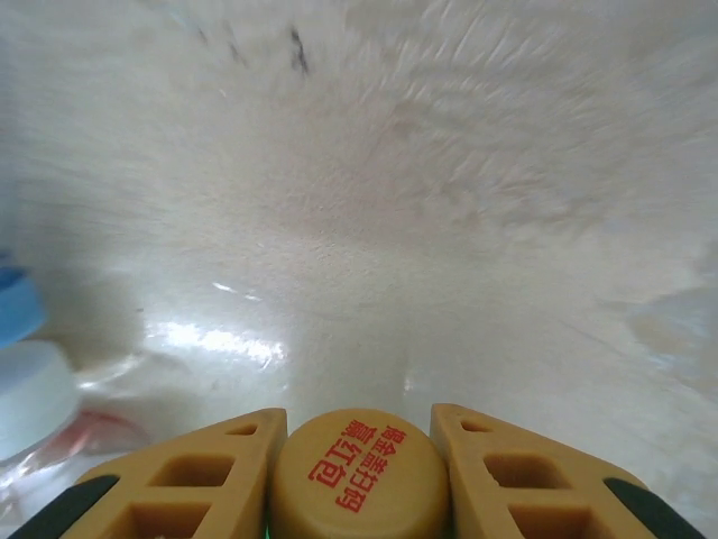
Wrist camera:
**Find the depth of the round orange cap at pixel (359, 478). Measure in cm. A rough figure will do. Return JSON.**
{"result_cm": 7}

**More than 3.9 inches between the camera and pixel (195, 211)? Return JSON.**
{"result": true}

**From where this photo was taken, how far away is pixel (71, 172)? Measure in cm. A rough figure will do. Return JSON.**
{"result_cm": 13}

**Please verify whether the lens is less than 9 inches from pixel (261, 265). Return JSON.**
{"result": true}

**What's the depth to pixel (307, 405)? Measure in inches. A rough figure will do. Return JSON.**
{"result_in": 6}

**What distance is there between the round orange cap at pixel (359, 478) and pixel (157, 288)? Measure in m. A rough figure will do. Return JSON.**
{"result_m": 0.10}

